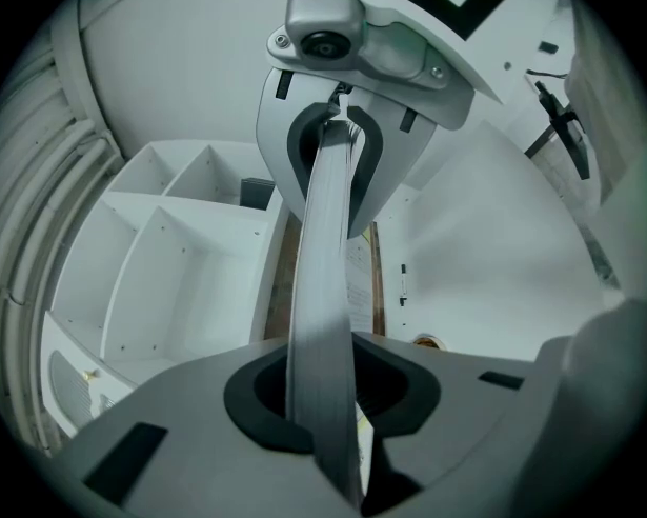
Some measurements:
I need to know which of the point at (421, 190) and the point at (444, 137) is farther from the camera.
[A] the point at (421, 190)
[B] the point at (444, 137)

A

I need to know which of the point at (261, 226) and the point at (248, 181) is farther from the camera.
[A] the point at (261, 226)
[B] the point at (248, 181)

B

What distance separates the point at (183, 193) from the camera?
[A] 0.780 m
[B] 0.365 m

B

